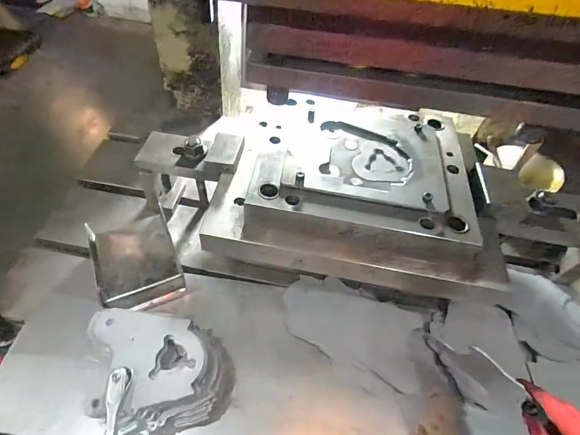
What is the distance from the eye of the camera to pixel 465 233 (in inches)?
19.19

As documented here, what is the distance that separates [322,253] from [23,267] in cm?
54.4

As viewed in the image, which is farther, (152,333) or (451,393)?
(451,393)

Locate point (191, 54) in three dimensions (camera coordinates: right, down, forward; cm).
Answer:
(-22.9, -37.5, 78.4)

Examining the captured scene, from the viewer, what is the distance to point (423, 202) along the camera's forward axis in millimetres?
503

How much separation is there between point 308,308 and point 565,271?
0.464 m

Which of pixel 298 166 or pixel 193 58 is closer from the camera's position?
pixel 298 166

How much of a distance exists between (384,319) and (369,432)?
0.525ft

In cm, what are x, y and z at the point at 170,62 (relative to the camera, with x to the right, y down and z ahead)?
(-28.0, -36.1, 78.9)

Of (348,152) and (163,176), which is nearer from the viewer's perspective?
(348,152)

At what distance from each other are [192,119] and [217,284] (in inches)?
17.88

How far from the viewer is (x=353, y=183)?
1.700ft

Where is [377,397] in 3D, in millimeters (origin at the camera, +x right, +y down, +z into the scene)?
(125, 264, 525)

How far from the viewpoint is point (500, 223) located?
0.558 metres

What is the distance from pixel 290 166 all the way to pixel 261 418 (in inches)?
14.41

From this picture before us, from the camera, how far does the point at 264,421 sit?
1.628ft

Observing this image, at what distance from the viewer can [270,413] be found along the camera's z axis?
1.649 ft

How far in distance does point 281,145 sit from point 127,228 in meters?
0.314

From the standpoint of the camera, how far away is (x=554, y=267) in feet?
2.230

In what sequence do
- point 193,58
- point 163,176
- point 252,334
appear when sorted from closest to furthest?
point 252,334 < point 163,176 < point 193,58

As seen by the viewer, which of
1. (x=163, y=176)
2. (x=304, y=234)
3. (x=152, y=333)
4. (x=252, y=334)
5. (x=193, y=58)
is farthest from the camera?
(x=193, y=58)

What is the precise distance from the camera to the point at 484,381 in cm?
53.6

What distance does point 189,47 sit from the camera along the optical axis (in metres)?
0.770
